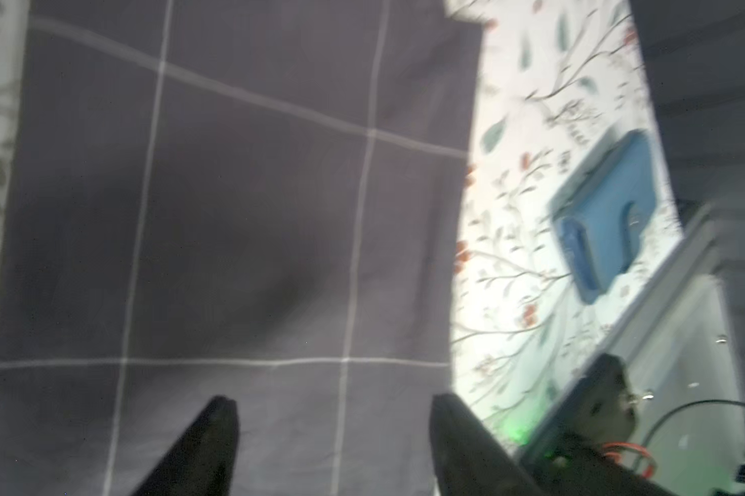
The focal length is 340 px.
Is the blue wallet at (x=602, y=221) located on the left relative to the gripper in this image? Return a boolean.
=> False
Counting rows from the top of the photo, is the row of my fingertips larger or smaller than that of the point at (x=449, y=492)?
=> The row number is smaller for the fingertips.
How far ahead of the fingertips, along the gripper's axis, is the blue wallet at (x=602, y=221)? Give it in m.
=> 0.141 m or so.
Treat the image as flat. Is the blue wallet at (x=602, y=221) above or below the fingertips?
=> The blue wallet at (x=602, y=221) appears above the fingertips in the image.
